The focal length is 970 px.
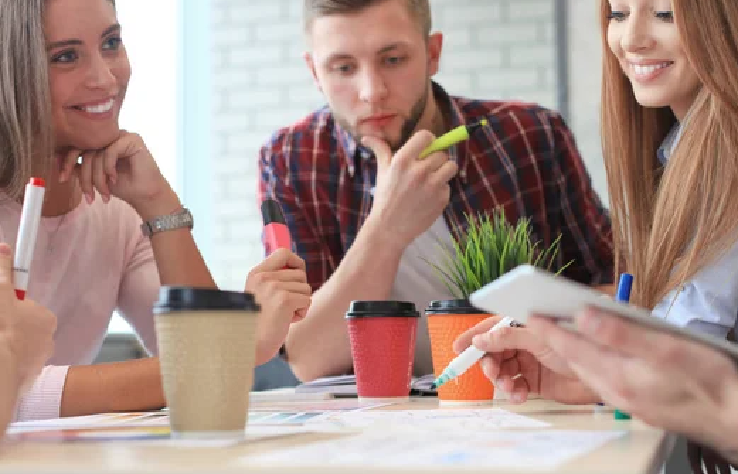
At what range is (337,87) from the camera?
204cm

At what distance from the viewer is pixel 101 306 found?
5.89 ft

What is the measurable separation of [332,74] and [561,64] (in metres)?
2.18

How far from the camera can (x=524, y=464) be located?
56cm

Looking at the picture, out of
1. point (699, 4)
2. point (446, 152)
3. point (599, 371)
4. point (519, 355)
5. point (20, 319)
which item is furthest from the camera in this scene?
point (446, 152)

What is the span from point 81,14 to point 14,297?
3.21 ft

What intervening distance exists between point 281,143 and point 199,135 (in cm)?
227

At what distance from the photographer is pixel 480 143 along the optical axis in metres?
2.17

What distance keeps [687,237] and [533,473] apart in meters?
0.81

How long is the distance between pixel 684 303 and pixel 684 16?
0.40 m

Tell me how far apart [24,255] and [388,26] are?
1.30 meters

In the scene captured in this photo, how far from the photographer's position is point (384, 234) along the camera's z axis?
184 centimetres

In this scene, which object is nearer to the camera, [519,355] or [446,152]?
[519,355]

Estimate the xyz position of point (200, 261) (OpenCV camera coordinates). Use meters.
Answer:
(-0.31, 0.04, 1.80)

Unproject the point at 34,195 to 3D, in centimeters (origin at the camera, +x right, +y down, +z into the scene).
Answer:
(-30, -4, 86)

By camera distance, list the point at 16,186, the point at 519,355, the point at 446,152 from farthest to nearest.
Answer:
the point at 446,152
the point at 16,186
the point at 519,355

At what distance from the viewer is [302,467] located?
563 mm

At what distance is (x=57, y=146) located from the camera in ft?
5.62

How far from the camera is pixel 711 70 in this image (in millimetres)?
1310

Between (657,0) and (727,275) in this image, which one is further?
(657,0)

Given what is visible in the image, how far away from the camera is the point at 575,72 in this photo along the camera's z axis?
3.99m

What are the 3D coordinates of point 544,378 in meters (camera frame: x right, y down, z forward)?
(0.20, 0.16, 1.09)
